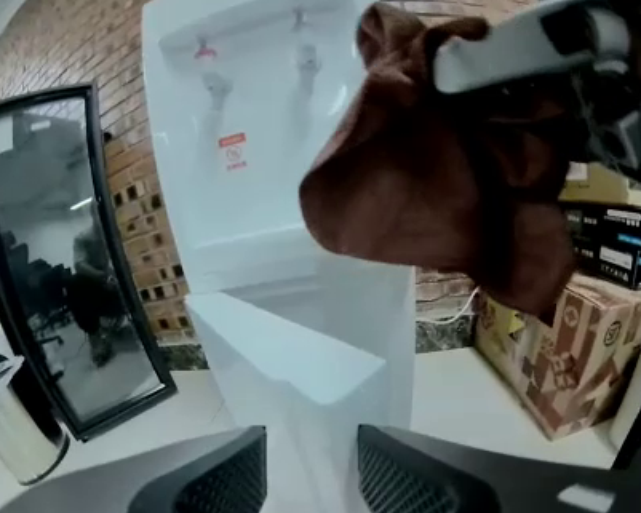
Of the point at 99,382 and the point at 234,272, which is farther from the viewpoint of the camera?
the point at 99,382

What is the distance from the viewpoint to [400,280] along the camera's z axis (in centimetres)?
31.0

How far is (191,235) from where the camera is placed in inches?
11.00

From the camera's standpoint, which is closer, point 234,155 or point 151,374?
point 234,155

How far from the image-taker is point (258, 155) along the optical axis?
287mm

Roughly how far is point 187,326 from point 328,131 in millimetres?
799

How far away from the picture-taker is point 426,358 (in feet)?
2.208

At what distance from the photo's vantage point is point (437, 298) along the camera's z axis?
691mm

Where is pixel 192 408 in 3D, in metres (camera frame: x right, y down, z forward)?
(-0.387, 0.443, 0.570)

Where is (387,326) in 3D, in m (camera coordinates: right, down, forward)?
(0.096, 0.097, 0.324)

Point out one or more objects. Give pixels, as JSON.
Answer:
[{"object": "white door panel", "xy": [326, 430]}]

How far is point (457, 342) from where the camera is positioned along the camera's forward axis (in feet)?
2.256

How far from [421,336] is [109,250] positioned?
3.194 feet

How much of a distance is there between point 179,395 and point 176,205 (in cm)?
69.3

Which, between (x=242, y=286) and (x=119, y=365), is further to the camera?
(x=119, y=365)

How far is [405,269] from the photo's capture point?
307 millimetres

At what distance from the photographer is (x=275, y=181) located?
29.0 cm

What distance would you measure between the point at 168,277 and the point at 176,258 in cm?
8.2
